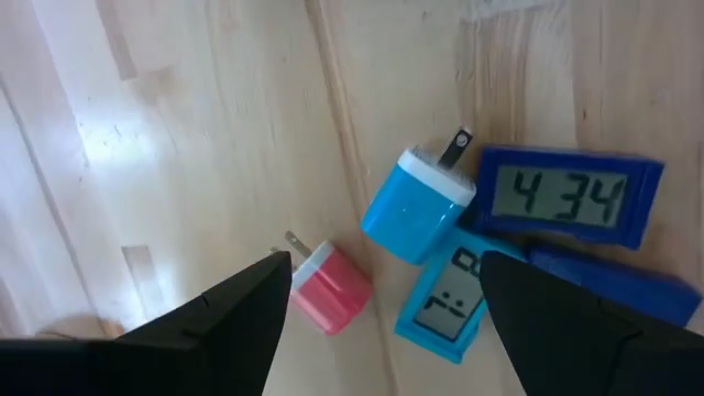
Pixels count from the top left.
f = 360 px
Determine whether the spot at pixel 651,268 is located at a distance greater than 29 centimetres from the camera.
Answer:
No
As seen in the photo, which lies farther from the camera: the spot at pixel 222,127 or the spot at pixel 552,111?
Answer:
The spot at pixel 222,127
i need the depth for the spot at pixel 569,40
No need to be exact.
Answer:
~14 centimetres
